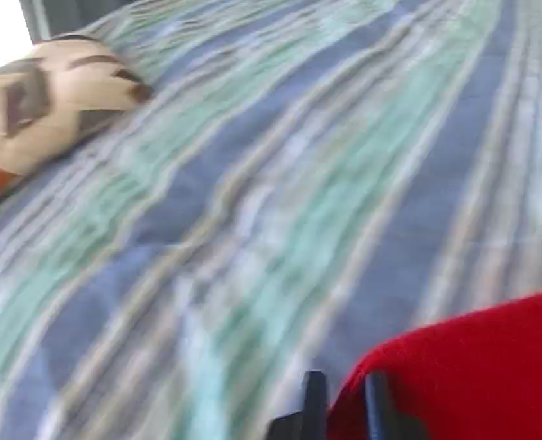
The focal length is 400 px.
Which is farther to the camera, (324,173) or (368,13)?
(368,13)

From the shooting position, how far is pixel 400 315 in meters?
0.248

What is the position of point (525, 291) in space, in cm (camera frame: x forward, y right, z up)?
(24.5, 18.6, -4.8)

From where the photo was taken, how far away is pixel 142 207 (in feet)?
1.166

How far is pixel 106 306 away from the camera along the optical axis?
0.940 ft

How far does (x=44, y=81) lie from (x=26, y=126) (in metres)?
0.106

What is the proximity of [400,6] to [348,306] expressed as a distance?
69.8cm

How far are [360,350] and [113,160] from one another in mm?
324

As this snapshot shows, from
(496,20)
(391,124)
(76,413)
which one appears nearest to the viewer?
(76,413)

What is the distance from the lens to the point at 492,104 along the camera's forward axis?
16.45 inches

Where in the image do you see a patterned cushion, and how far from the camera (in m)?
(26,112), 0.454 m

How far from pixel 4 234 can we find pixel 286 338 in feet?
1.087

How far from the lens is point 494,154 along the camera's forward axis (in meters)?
0.351

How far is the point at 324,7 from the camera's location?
2.329ft

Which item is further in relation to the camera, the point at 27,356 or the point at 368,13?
the point at 368,13

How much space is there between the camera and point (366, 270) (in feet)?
0.904

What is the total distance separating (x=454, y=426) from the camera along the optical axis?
0.384 ft

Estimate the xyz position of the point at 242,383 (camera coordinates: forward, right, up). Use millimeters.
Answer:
(234, -21, -101)
